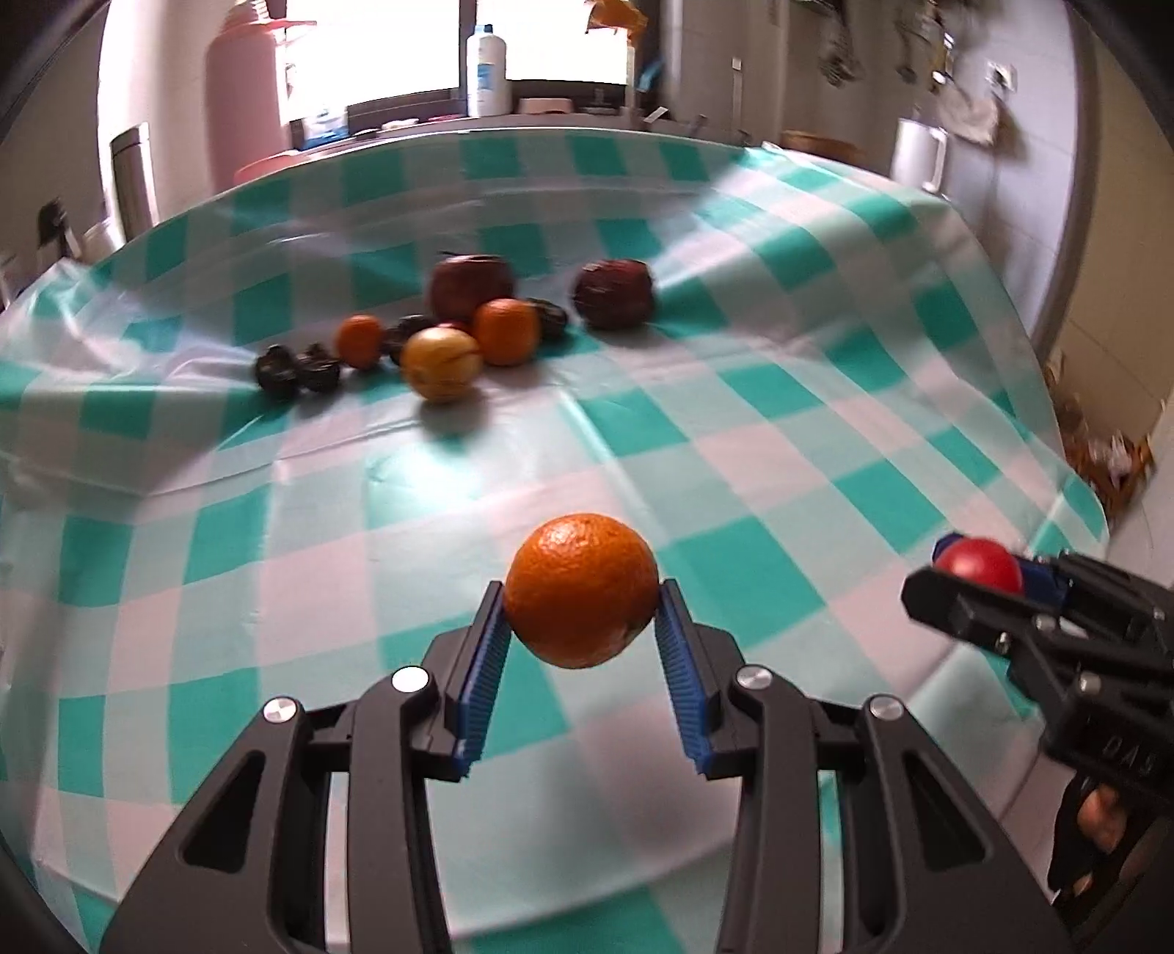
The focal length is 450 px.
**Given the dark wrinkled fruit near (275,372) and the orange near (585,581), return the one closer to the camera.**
orange

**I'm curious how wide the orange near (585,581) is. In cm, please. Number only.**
3.8

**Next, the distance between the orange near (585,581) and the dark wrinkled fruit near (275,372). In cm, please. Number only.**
28.9

